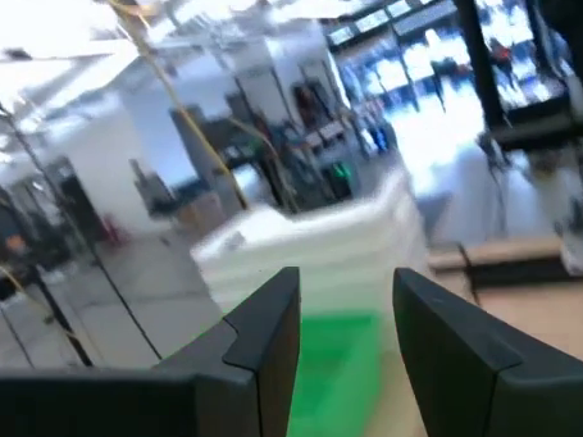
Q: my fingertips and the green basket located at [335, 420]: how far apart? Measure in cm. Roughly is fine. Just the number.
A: 16
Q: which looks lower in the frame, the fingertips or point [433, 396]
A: point [433, 396]
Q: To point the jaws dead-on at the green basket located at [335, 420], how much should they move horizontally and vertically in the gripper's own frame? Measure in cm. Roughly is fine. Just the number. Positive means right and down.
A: 1, 13
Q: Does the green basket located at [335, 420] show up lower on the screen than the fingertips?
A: yes
